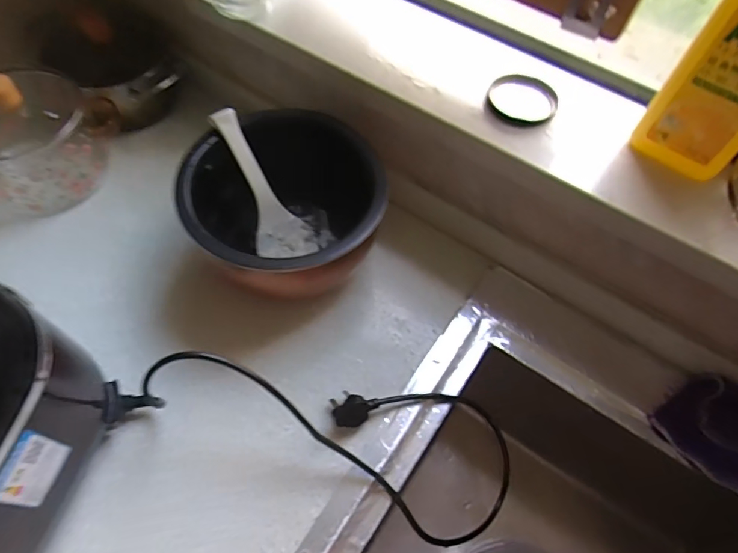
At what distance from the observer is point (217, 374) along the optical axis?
0.49m

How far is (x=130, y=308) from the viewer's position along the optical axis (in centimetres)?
54.8

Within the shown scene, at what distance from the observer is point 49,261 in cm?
57.4

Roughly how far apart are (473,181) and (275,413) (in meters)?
0.33

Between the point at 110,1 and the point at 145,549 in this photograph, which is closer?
the point at 145,549

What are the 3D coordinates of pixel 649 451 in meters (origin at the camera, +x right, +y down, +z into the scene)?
(0.301, 0.187, 0.514)

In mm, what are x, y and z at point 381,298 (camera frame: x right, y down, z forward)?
(15, 26, 560)

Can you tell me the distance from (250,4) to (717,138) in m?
0.50

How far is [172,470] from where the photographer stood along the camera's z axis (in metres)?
0.46

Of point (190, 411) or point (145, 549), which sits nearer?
point (145, 549)

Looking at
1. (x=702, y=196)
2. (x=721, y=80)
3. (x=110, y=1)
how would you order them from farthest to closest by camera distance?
(x=110, y=1)
(x=702, y=196)
(x=721, y=80)

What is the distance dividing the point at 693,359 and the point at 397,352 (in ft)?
1.07

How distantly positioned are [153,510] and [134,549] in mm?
32

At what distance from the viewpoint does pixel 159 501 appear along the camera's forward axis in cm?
44.4

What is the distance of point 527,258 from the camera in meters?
0.57

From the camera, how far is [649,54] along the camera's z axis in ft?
1.59

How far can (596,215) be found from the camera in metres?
0.46

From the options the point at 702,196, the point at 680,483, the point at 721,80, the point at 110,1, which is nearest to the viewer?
the point at 721,80

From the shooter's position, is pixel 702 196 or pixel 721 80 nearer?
pixel 721 80

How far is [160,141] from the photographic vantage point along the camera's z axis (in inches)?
26.17

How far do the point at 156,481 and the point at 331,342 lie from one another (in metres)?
0.21

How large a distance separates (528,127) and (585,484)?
1.584ft

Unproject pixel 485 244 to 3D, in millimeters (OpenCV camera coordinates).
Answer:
(143, -39, 589)
